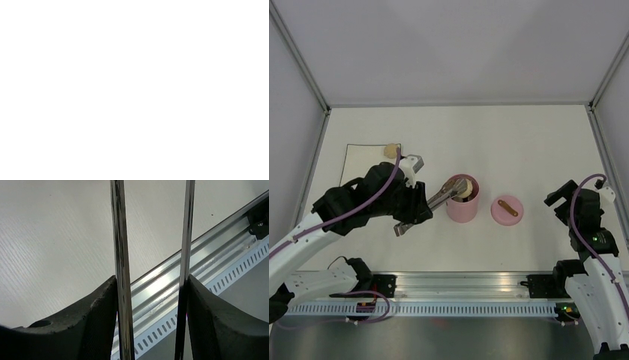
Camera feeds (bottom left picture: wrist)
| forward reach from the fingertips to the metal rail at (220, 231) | 0.240m |
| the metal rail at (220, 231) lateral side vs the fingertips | Right |
